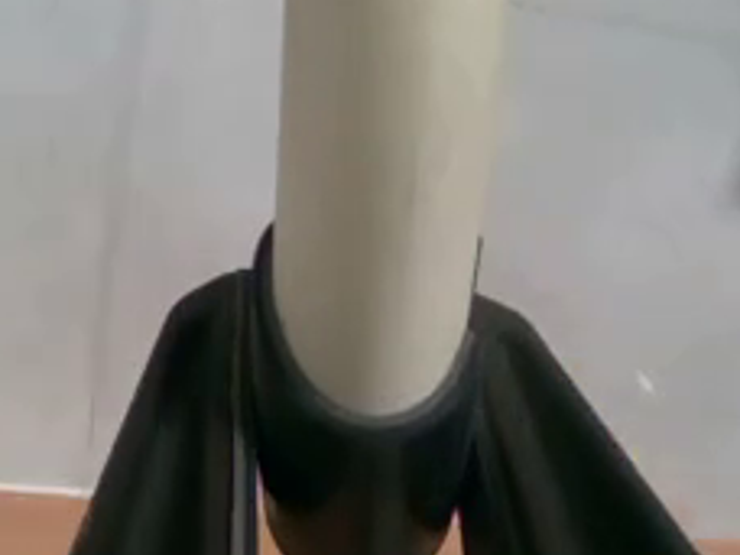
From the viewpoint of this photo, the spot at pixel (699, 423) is 88 centimetres away.
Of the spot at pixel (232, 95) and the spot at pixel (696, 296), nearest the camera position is the spot at pixel (232, 95).
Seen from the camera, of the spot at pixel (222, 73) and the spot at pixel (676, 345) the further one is the spot at pixel (676, 345).
